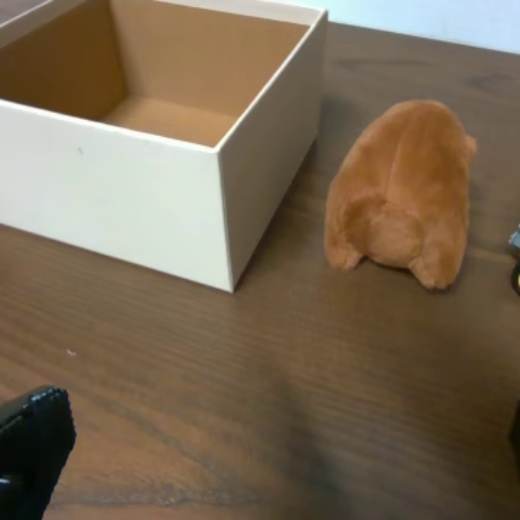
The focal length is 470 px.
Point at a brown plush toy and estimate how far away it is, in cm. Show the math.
Pixel: (396, 223)
Edges: (391, 266), (410, 101)
Span in pixels = sqrt((410 - 391)^2 + (266 - 101)^2) = 166 px
Real span ≈ 9.7 cm
Distance from the camera = focal length * real span / span in pixels = 470 * 9.7 / 166 = 27.5 cm
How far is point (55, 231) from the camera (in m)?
0.300
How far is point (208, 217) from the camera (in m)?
0.239
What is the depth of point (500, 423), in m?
0.235
